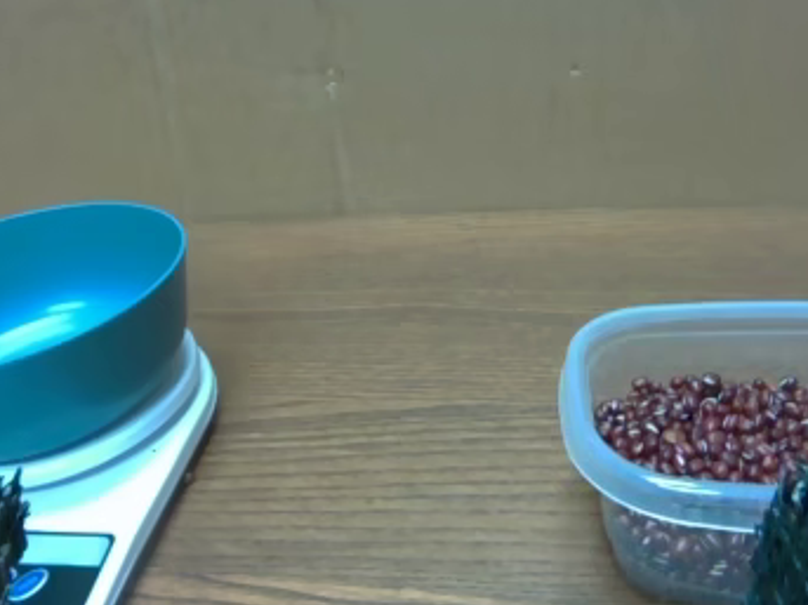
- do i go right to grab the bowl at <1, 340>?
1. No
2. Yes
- 1. No
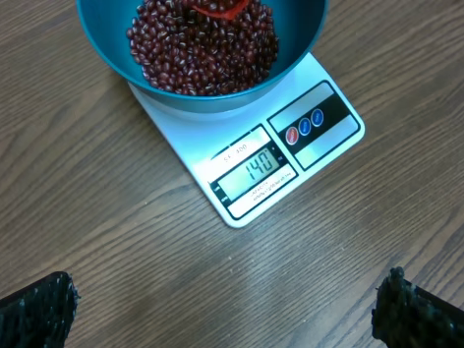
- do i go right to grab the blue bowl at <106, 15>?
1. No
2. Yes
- 1. No
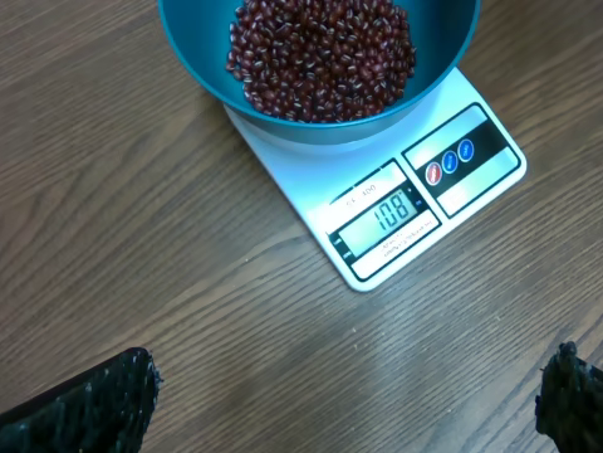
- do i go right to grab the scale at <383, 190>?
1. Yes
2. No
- 1. Yes
